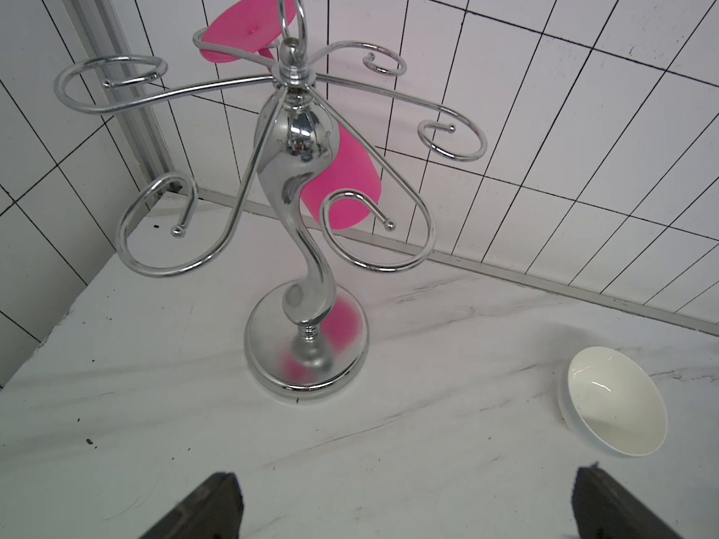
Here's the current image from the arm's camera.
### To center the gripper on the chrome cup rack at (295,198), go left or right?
left

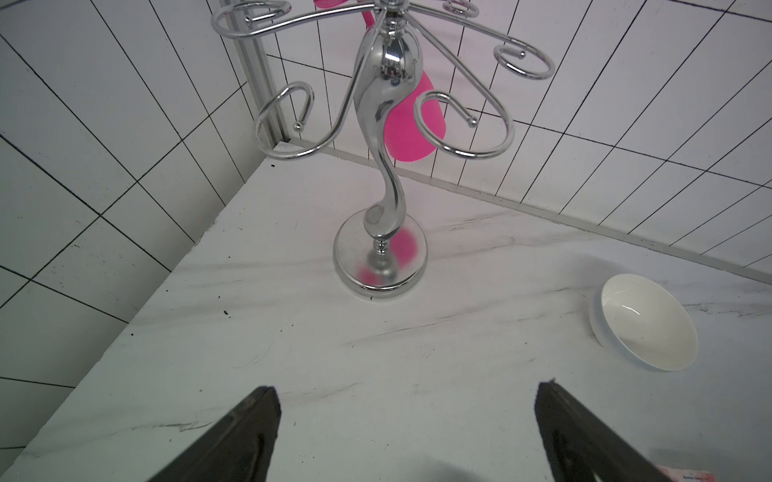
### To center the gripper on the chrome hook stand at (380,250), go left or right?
left

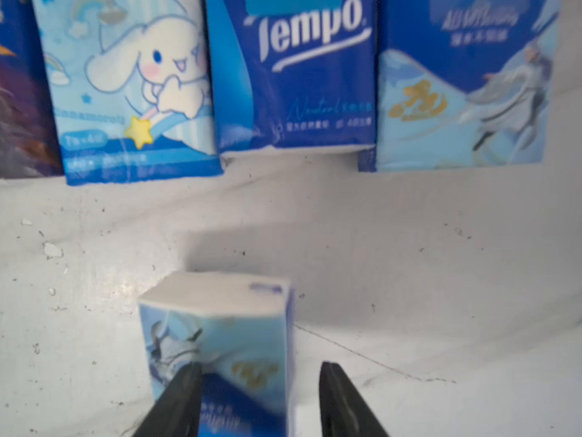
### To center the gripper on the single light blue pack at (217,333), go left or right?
left

